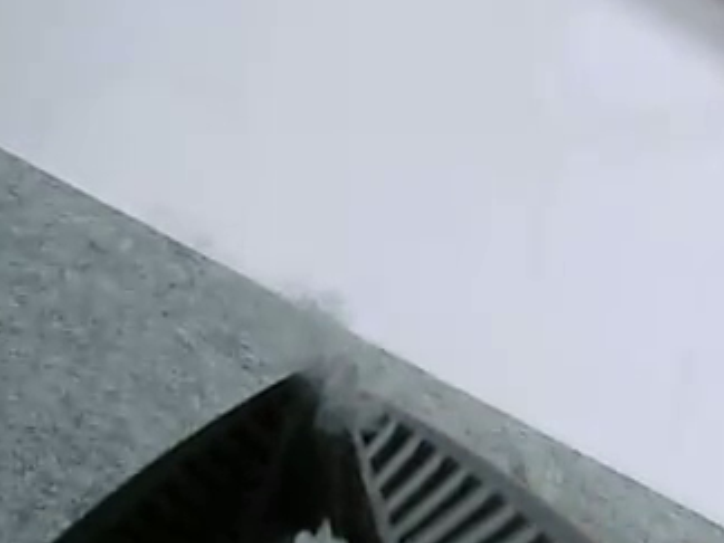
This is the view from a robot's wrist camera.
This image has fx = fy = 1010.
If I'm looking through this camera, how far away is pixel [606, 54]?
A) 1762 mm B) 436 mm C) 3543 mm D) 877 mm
B)
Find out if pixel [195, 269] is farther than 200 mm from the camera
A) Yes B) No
A)
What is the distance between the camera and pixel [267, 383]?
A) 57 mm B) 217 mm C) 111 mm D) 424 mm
D)
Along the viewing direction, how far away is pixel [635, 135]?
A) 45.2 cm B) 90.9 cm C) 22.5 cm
A)
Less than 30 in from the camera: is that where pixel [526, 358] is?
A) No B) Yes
B)
